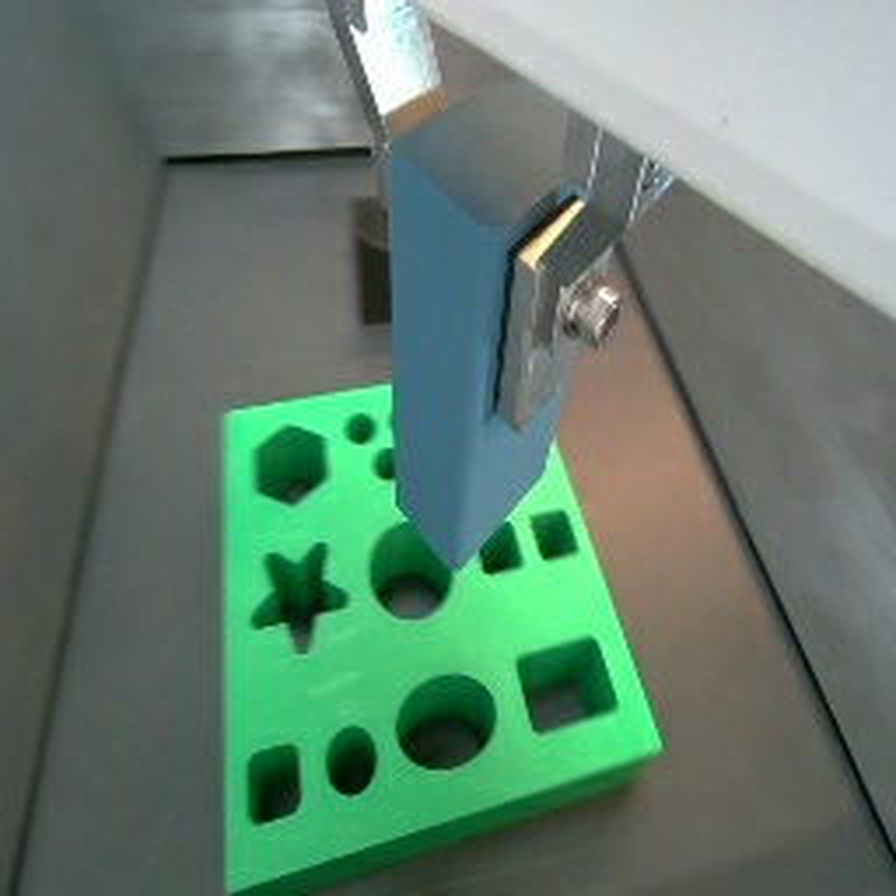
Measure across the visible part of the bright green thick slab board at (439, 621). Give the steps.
Actual span ≈ 22.6 cm
Edge pixels: (225, 658), (605, 594)
Apparent span = sqrt((605 - 225)^2 + (658 - 594)^2) = 385 px
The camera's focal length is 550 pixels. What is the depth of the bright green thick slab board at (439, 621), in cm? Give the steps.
Depth = focal length * actual span / apparent span = 550 * 22.6 / 385 = 32.3 cm
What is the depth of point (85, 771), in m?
0.318
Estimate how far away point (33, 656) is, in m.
0.333
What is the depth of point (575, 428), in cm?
47.3
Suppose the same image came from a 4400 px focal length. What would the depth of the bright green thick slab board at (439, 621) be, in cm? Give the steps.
Depth = focal length * actual span / apparent span = 4400 * 22.6 / 385 = 258.3 cm
